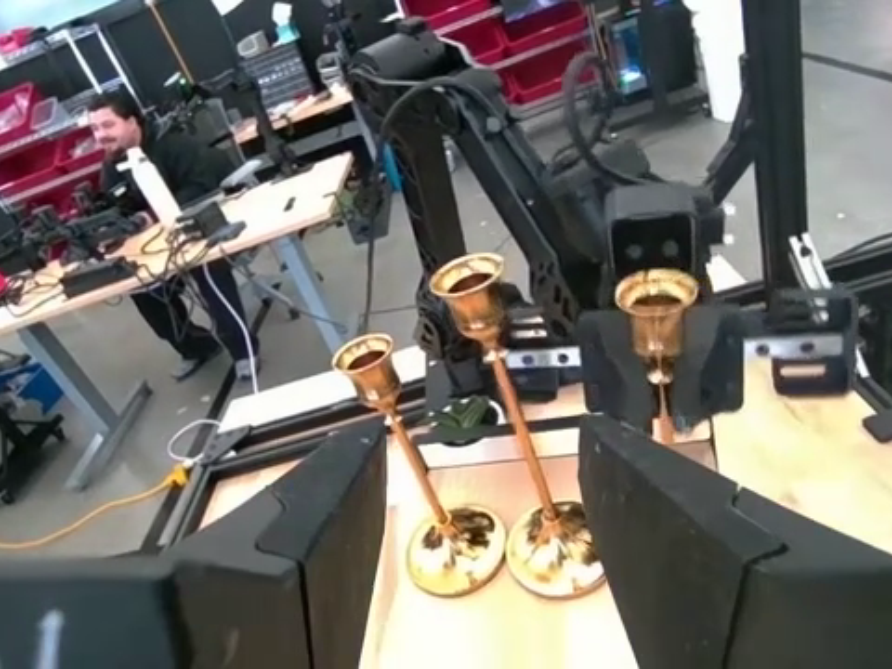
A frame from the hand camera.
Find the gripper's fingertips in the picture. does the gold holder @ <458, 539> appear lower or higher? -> lower
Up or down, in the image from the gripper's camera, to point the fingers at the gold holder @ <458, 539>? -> down
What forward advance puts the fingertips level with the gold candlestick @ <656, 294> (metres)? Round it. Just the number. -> 0.15
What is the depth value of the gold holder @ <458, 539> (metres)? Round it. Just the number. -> 0.37
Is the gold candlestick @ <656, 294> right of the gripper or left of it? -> right
